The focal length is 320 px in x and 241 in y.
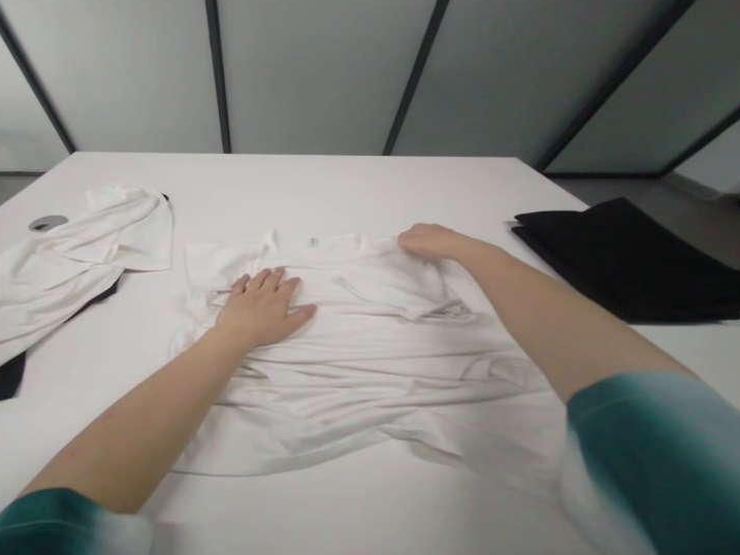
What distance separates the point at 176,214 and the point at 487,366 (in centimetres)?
56.5

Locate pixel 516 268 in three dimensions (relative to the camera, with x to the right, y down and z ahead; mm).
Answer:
(144, -17, 409)

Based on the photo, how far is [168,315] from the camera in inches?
15.89

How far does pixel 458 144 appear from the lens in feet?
6.743

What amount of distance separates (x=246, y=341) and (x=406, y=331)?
201mm

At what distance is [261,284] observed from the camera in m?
0.431

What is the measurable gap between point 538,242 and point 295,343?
49.2cm

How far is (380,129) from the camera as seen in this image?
72.65 inches

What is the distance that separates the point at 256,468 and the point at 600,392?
0.949 feet

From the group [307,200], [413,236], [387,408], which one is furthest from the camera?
[307,200]

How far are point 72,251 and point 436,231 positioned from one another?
1.828ft

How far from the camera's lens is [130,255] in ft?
1.352

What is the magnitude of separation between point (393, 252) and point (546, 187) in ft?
1.661

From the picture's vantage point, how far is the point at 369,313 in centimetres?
45.9

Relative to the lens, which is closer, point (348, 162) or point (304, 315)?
point (304, 315)

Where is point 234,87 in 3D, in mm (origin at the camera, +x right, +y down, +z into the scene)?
(-672, -1324, 1410)

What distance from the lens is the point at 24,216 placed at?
43.7 cm

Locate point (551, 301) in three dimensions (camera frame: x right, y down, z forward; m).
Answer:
(0.154, 0.024, 0.368)

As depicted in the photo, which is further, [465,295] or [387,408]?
[465,295]

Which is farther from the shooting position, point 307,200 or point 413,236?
point 307,200

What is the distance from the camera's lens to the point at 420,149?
2066 millimetres

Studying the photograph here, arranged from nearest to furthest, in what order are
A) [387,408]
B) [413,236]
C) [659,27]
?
[387,408] → [413,236] → [659,27]

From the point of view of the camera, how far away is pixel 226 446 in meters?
0.304
